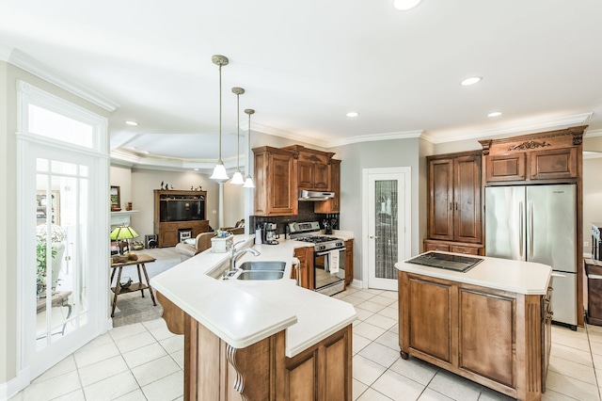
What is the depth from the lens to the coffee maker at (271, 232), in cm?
399.6
